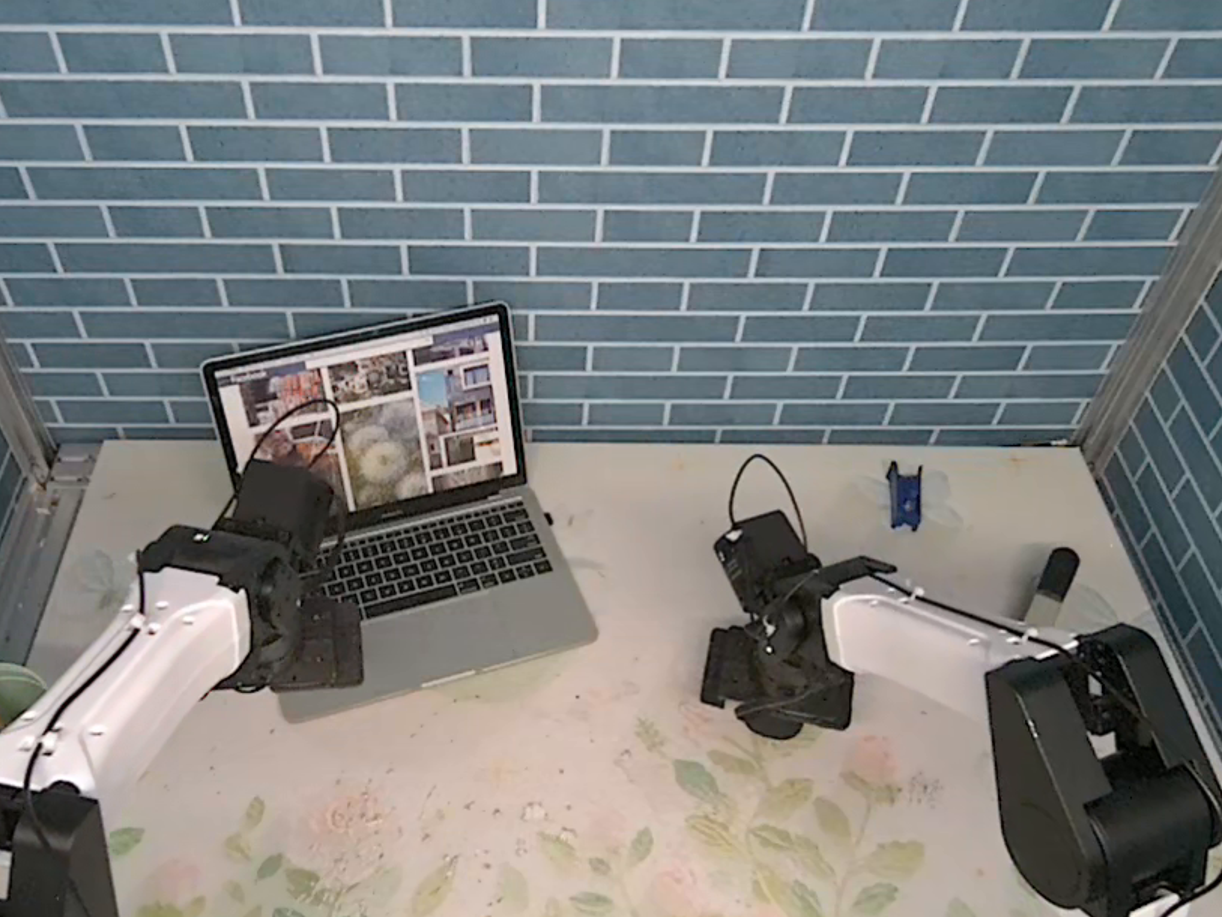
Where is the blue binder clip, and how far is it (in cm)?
(907, 490), 117.4 cm
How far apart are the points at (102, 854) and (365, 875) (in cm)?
46.4
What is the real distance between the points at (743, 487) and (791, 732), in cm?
25.3
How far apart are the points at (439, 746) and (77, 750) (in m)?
0.523
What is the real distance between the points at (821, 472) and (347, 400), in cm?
52.7
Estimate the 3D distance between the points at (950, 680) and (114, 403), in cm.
93.8
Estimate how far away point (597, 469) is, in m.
1.224
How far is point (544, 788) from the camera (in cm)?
97.8
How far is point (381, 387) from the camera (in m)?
1.085
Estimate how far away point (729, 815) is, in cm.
95.6
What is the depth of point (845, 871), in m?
0.926
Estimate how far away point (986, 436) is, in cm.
125.8
